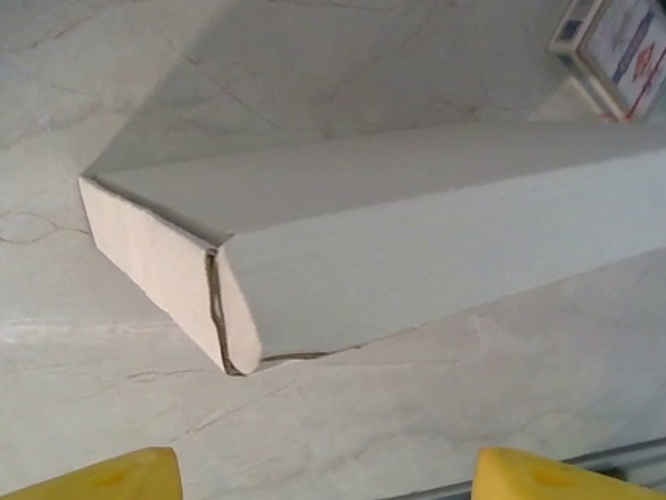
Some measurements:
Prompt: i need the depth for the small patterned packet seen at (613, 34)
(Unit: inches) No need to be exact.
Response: It's roughly 13 inches from the lens.

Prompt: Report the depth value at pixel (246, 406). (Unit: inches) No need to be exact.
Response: Approximately 11 inches.

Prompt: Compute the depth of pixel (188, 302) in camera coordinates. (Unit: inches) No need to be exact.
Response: It's 5 inches away.

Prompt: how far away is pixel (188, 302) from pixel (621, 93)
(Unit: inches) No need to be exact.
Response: Somewhere around 12 inches.

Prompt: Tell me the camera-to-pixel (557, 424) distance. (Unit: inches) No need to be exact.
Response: 18 inches or so.

